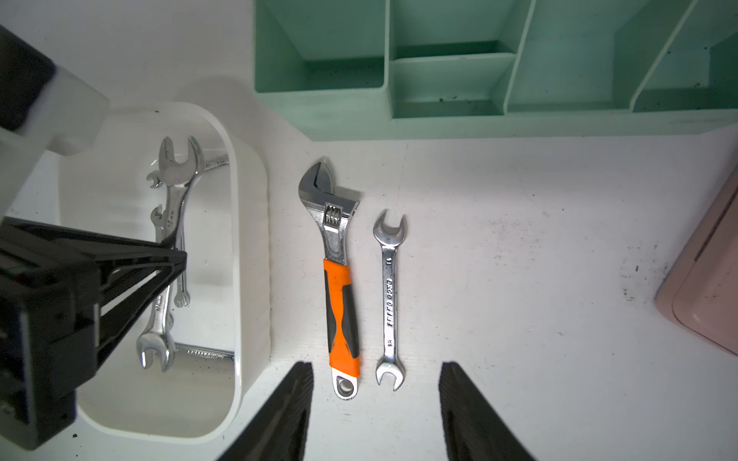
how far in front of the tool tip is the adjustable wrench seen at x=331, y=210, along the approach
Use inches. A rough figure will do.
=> 6in
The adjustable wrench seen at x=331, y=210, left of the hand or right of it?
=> left
